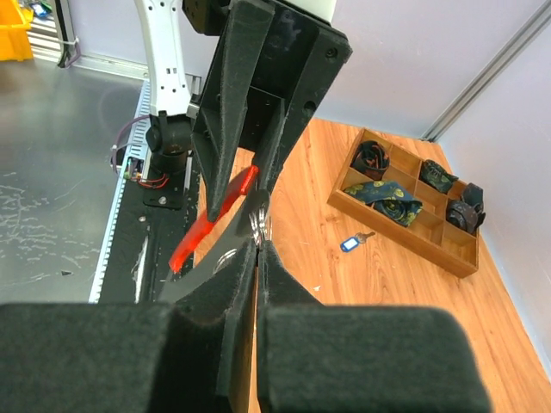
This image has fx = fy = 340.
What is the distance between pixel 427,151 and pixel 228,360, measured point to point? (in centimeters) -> The distance is about 105.6 cm.
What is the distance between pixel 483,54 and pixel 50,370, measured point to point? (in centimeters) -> The distance is about 106.8 cm.
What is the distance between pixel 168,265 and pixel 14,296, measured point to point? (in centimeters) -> The distance is about 21.3 cm.
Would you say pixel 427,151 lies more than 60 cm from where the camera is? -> yes
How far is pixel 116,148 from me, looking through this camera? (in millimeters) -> Roughly 658 mm.
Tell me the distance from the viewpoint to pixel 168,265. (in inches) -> It's roughly 22.0 in from the lens.
